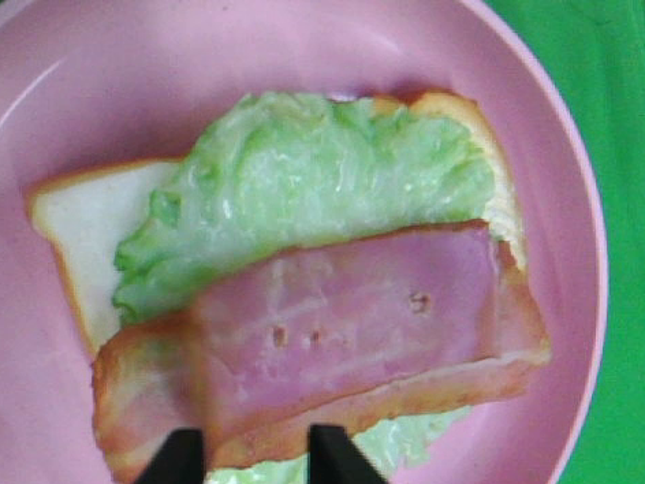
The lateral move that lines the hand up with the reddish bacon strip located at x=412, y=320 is 4.5 cm to the right.
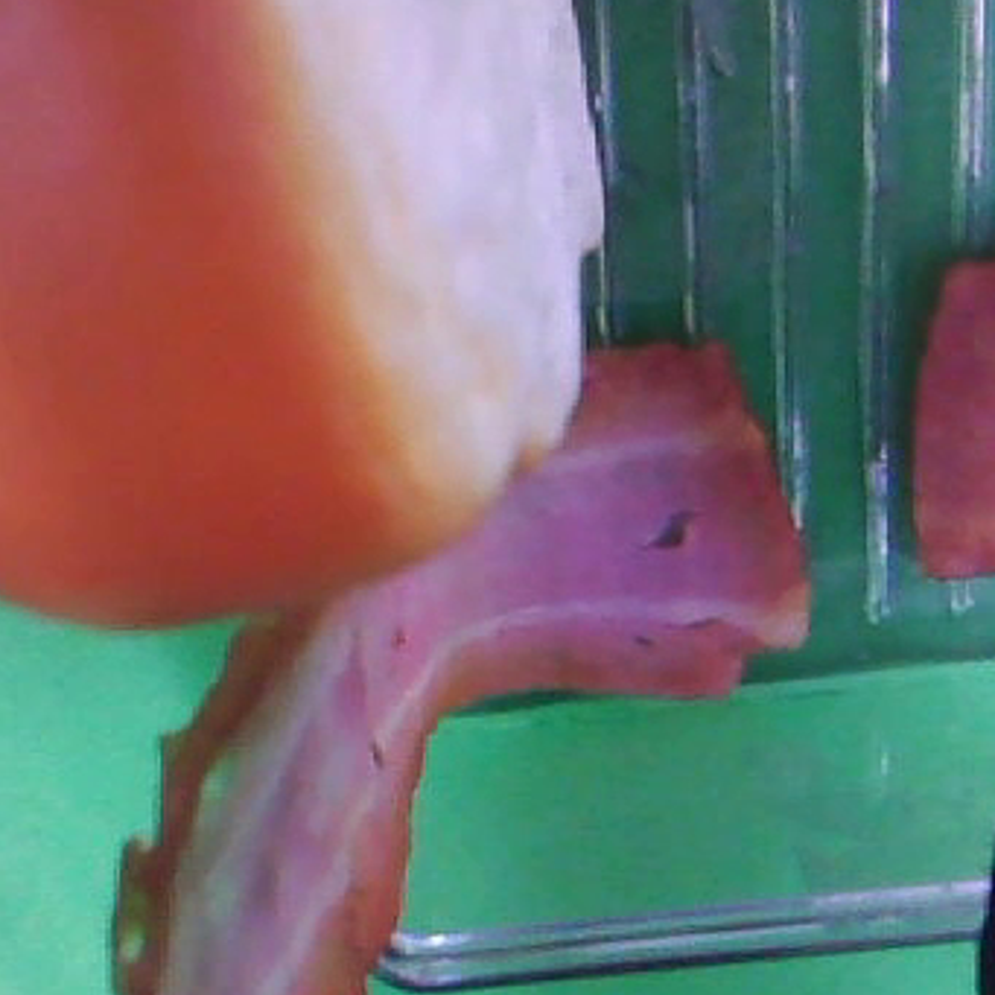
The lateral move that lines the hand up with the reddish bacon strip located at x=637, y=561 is 3.1 cm to the right.
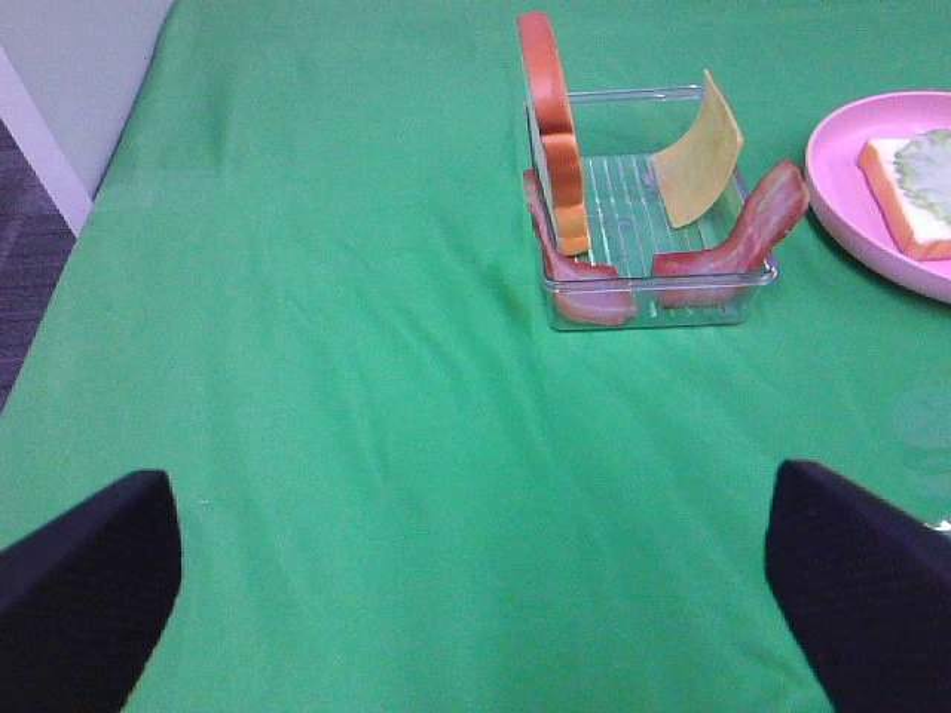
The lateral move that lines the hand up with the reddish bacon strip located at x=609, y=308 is 8.8 cm to the right.
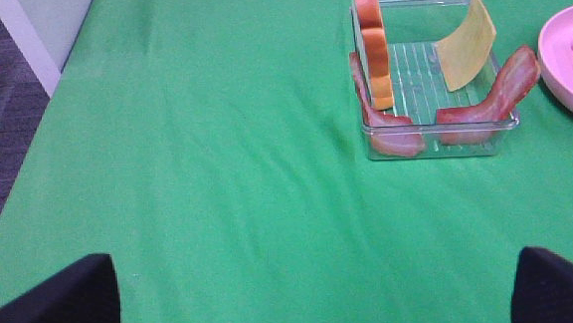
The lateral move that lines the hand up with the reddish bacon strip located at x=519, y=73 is 17.8 cm to the right.
